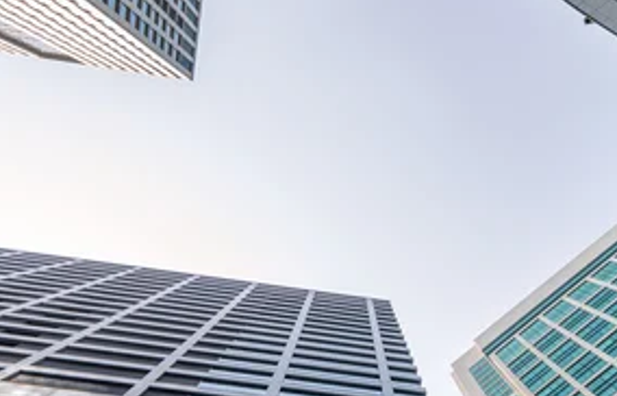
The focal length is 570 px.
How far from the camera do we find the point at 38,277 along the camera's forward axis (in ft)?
210

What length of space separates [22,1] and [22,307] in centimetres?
2470

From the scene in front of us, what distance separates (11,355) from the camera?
39132 millimetres

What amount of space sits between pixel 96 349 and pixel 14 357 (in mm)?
5343

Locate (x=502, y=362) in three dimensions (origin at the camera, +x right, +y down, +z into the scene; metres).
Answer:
(26.51, 22.34, 72.31)

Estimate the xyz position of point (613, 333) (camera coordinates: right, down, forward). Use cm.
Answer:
(3333, 1484, 5719)

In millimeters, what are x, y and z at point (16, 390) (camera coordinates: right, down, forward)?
(-16476, 11189, 33303)

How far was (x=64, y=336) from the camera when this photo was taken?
1757 inches

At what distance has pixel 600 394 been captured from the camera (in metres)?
49.2

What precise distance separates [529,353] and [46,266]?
6007 cm

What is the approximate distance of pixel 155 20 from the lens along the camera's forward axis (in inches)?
2415

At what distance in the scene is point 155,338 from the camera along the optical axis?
46.8 meters

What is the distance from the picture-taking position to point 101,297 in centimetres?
5887

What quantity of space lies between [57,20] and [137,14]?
25.2 ft

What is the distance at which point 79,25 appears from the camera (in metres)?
51.7

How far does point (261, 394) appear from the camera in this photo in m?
36.9
